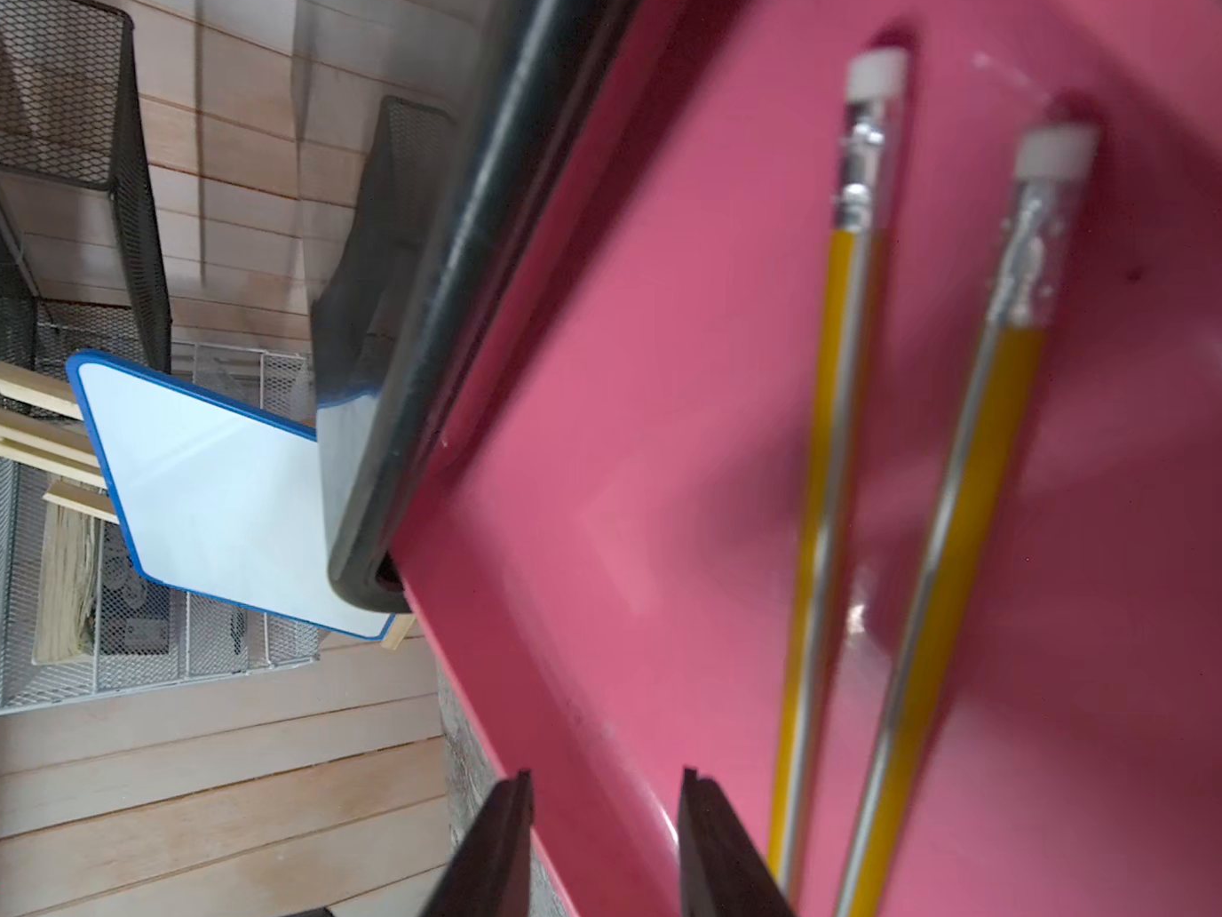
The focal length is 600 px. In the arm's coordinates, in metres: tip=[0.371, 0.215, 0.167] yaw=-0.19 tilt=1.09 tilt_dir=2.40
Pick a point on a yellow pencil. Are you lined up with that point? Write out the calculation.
Yellow pencil: at (1055, 153)
Where the gripper would land if lowered straight down: (798, 749)
Error right in the picture: about 0.053 m
Error up in the picture: about 0.081 m
Picture right, in the arm's axes = (cos(yaw), sin(yaw)) = (cos(-0.19), sin(-0.19)) = (0.982, -0.189)
Picture up, in the arm's axes = (-sin(yaw), cos(yaw)) = (0.189, 0.982)
Move = error right * picture right + error up * picture up = 0.053 * (0.982, -0.189) + 0.081 * (0.189, 0.982) = (0.067, 0.070) m
Goal = tip + move = (0.371, 0.215) + (0.067, 0.070) = (0.438, 0.285) m
Distance to move = sqrt(0.067^2 + 0.070^2) = 0.097 m
Lined up (within 0.02 m)? 0.097 >= 0.02, so no
